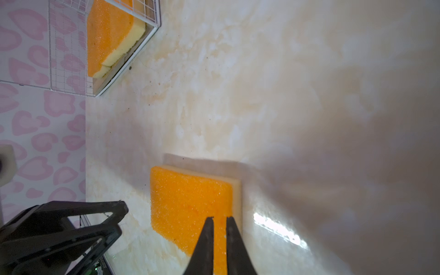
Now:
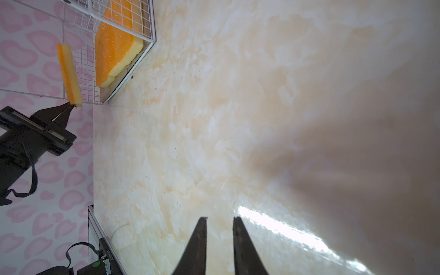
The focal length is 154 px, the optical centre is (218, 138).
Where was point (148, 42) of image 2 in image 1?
[151, 27]
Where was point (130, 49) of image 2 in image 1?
[129, 34]
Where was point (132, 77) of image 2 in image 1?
[130, 68]
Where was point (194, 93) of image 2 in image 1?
[210, 93]
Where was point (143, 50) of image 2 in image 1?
[144, 36]
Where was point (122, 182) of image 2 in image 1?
[117, 186]
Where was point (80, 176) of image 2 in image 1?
[71, 172]
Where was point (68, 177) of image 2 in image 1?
[57, 173]
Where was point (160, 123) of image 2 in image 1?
[164, 125]
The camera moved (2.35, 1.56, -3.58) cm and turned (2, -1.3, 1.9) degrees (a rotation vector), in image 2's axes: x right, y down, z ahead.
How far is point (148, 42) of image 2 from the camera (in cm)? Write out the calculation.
Match in image 1: (151, 27)
Lens distortion: small, but non-square pixels can throw off triangulation
Estimated depth ≈ 24.1 cm
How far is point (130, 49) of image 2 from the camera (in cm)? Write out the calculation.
Match in image 1: (129, 34)
Lens distortion: small, but non-square pixels can throw off triangulation
Estimated depth ≈ 24.0 cm
